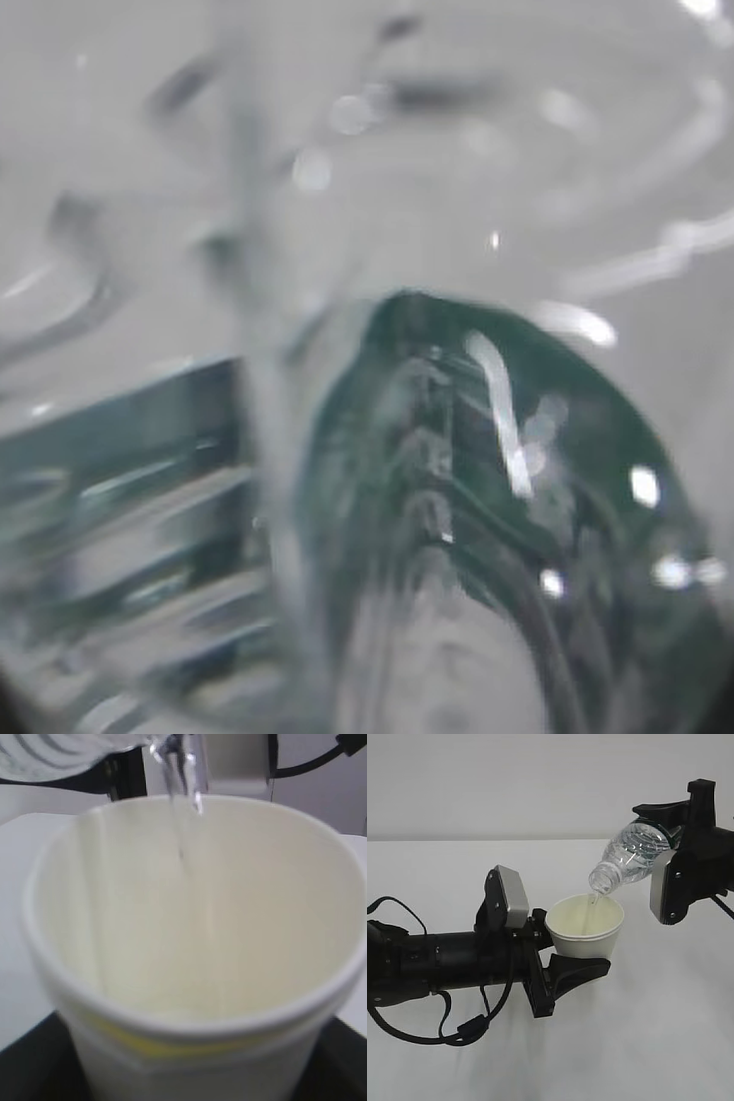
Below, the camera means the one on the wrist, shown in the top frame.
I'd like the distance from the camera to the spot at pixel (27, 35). The estimated depth of the spot at pixel (27, 35) from the camera is 300 mm.
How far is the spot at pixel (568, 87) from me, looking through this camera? The range from the camera to the spot at pixel (568, 87) is 324 mm.
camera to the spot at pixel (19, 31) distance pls From where the picture was taken, the spot at pixel (19, 31) is about 299 mm away.
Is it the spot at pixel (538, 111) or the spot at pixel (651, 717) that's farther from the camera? Between the spot at pixel (538, 111) and the spot at pixel (651, 717), the more distant from the lens is the spot at pixel (538, 111).
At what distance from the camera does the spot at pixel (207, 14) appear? The range from the camera to the spot at pixel (207, 14) is 306 mm.
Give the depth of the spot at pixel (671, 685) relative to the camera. The distance from the camera to the spot at pixel (671, 685) is 75 mm.
